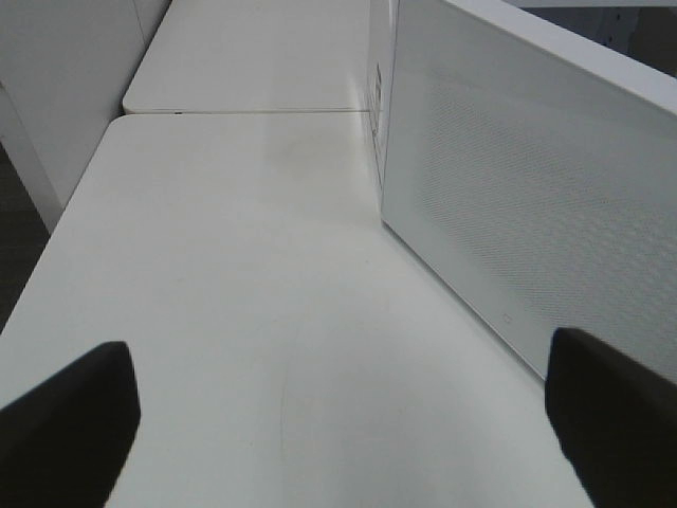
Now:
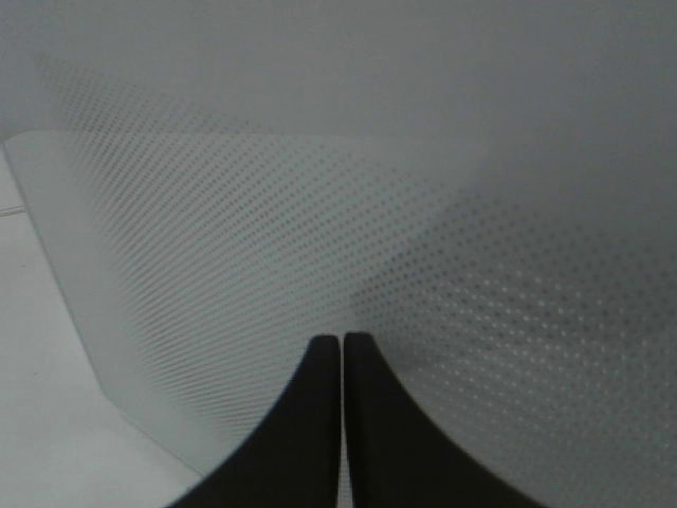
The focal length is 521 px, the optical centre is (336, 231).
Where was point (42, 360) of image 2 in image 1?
[341, 190]
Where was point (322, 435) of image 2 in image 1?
on the gripper
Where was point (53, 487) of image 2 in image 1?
[348, 245]
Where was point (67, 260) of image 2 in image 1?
[395, 137]
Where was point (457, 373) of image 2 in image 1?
[564, 200]
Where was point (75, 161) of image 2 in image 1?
[426, 94]
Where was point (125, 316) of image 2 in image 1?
[416, 168]
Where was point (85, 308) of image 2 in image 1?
[393, 161]
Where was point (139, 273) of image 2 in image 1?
[435, 148]
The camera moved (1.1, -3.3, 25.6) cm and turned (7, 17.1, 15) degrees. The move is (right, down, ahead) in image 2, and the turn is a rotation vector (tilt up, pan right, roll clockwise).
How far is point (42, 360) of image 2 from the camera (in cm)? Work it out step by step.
In image 1: (341, 190)
Lens distortion: small
With the camera's turn undone = (341, 190) rotated by (-7, -17.1, -15) degrees = (180, 274)
Disparity in x = 180 - 42 = 138 px
Pixels from centre = 180 - 336 = -156 px
Depth = (focal length × move right - pixels from centre × move ahead) / disparity = (521 × 1.1 - (-156) × 25.6) / 138 = (573.1 - (-3993.6)) / 138 = 4566.7 / 138 = 33.1 cm
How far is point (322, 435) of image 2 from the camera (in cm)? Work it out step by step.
In image 1: it moves with the camera, so can't triangulate
Estimated depth ≈ 7.8 cm
